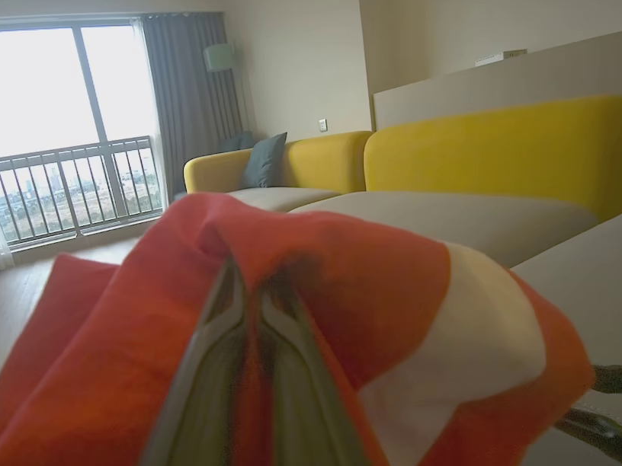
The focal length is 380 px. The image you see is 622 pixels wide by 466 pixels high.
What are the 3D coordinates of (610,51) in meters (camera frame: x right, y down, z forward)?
(1.049, -0.638, 1.376)

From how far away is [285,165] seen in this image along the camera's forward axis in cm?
274.9

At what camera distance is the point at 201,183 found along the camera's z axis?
112.99 inches

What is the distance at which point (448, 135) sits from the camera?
5.422ft

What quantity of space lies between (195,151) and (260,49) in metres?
1.170

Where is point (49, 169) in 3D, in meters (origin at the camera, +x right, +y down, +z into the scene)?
(-2.404, -0.586, 3.157)

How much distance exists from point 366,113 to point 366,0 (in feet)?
2.350

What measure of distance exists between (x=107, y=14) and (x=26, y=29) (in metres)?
0.721

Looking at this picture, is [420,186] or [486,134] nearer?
[486,134]

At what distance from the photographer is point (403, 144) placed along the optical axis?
1.865m

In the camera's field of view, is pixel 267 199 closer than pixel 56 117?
Yes

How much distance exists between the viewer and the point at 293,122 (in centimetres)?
323.3

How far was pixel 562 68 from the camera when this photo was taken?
1516 millimetres

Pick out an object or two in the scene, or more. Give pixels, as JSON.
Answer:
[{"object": "fabric", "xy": [388, 314]}]

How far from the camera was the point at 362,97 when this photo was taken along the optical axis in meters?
2.530

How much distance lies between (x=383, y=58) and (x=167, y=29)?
220.5cm

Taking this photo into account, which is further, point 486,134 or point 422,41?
point 422,41

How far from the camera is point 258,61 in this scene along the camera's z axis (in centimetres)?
345.7
